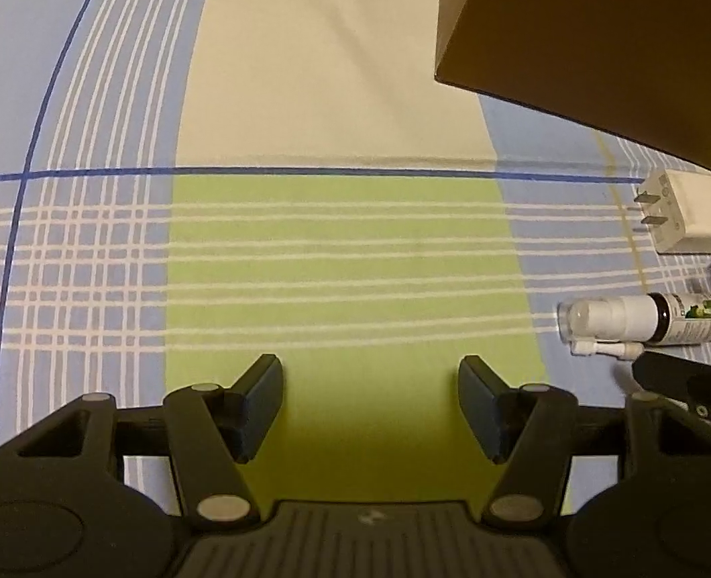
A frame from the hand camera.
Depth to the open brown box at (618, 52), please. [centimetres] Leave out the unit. 19.1
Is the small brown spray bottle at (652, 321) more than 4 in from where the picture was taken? yep
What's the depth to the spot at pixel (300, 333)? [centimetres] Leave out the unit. 18.4
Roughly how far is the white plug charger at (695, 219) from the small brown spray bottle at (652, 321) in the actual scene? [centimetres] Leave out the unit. 6.6
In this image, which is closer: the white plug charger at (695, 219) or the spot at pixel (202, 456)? spot at pixel (202, 456)
